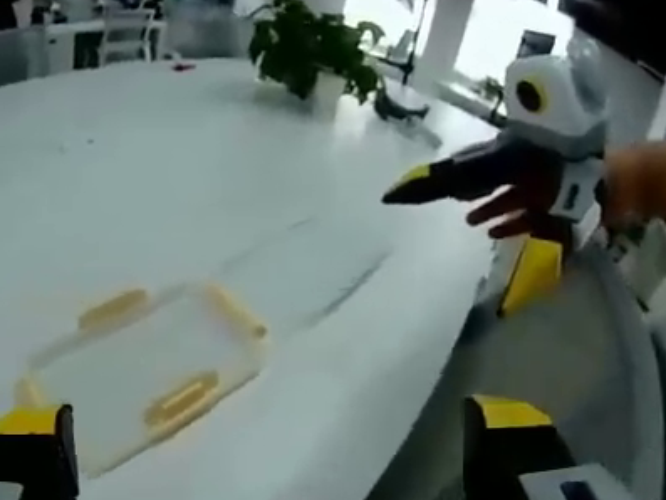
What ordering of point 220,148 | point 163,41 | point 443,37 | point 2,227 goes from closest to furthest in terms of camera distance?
point 2,227 → point 220,148 → point 163,41 → point 443,37

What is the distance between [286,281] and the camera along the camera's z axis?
359mm

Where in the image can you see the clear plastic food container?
(146, 366)

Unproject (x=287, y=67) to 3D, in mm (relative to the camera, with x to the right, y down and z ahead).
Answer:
(-98, -451, 798)

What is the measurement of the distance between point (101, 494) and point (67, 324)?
14.7 cm

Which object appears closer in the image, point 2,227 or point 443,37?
point 2,227

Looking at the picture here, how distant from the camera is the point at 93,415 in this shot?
186 mm

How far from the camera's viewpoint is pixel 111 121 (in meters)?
0.549

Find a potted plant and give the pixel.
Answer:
[312,47]

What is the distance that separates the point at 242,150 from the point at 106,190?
25.4 cm

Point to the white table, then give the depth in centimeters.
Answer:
(61, 207), 33.2 centimeters

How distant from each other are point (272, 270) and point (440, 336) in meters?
0.192

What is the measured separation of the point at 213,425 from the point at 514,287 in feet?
0.693

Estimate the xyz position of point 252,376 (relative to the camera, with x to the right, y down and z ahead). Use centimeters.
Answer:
(-6.0, 10.0, 26.2)

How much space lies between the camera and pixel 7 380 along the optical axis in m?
0.169

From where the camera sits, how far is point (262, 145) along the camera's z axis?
0.616 meters

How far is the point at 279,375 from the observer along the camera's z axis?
0.890 ft

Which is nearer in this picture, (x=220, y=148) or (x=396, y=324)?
(x=396, y=324)

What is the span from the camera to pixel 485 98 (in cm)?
414.4

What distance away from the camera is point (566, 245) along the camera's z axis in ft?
0.642
